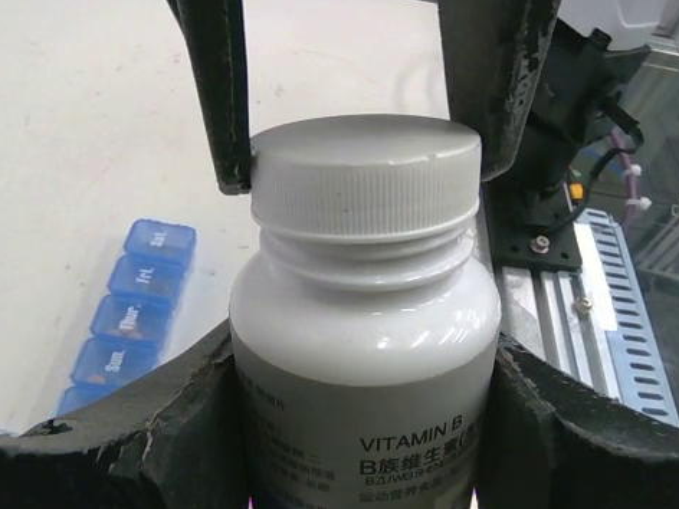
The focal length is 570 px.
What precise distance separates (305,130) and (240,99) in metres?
0.016

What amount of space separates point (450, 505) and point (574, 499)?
0.046m

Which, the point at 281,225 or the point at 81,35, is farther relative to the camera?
the point at 81,35

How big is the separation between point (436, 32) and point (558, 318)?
1.138ft

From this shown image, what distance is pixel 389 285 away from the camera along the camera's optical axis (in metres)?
0.083

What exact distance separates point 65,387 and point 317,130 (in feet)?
0.915

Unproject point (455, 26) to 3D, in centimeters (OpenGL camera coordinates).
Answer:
(1.9, 3.8, -9.3)

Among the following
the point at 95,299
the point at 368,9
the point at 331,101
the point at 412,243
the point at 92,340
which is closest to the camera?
the point at 412,243

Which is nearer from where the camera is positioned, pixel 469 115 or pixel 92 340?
pixel 469 115

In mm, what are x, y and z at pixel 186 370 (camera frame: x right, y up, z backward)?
(-27, -21, -101)

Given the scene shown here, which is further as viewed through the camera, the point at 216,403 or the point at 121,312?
the point at 121,312

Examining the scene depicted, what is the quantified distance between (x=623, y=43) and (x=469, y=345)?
0.317 metres

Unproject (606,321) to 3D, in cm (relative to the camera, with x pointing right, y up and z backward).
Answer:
(19.2, -4.8, -39.5)

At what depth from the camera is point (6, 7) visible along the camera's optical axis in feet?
1.662

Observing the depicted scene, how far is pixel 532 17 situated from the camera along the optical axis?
0.080 meters

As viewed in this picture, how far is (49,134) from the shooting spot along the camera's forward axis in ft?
1.389

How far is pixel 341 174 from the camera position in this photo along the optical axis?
0.077 m

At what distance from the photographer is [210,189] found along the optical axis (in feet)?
1.360

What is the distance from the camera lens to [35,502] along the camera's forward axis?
53 millimetres

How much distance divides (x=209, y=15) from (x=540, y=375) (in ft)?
0.252

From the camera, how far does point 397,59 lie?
54.9cm

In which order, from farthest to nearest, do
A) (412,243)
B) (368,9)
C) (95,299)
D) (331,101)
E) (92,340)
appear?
1. (368,9)
2. (331,101)
3. (95,299)
4. (92,340)
5. (412,243)

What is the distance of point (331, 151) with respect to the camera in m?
0.082
